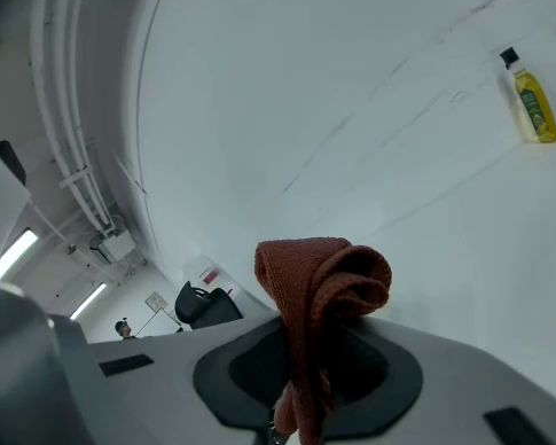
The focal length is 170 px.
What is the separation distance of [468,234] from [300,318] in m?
0.340

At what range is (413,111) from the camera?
0.623ft

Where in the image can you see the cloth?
(318, 287)

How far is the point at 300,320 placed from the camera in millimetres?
83

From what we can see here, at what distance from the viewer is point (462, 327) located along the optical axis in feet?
0.736

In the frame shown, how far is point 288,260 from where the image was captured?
0.097m

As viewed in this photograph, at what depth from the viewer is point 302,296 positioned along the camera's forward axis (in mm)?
87

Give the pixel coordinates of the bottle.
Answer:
(531, 103)

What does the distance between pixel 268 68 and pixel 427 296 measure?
0.583 meters

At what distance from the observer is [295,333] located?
83 millimetres

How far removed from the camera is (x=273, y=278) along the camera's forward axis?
95 mm

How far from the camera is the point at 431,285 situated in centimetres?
25.3

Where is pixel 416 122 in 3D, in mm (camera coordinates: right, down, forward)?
(207, -161, 193)

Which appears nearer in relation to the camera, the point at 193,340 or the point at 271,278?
the point at 193,340

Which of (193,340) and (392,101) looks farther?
(392,101)

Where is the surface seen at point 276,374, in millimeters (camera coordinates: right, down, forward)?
(-4, 83, 78)

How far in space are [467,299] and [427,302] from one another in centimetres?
9.2
